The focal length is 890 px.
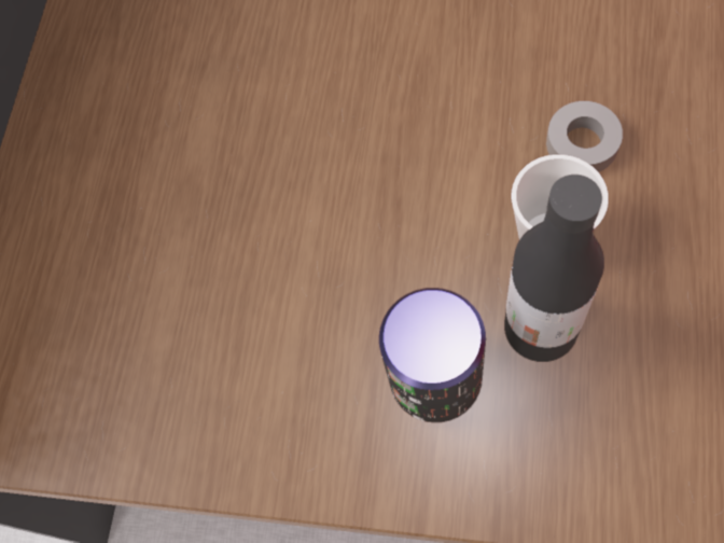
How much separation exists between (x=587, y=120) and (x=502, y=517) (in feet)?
1.133

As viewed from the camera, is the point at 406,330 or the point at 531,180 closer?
the point at 406,330

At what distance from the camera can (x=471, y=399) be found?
26.21 inches

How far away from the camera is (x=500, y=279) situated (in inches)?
28.88

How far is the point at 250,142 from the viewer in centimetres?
80.8

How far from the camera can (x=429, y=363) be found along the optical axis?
599mm

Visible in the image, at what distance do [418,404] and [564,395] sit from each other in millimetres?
127

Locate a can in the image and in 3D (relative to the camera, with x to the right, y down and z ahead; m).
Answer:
(433,353), at (0.049, 0.056, 0.601)

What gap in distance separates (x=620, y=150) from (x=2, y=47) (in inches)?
25.11

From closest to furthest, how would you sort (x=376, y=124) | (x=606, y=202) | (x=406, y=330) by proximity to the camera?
(x=406, y=330) < (x=606, y=202) < (x=376, y=124)

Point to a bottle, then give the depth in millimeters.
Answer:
[556,273], 556 millimeters

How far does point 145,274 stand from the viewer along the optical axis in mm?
768

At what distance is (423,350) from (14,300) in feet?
1.251

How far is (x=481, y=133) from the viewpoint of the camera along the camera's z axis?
78.8 centimetres

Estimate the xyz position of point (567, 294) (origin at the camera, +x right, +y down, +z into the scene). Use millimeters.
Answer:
(133, 15, 570)

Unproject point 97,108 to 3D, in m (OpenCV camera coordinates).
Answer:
(-0.248, -0.153, 0.838)

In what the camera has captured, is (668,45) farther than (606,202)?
Yes

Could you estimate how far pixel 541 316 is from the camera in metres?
0.607

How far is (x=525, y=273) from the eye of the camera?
577mm
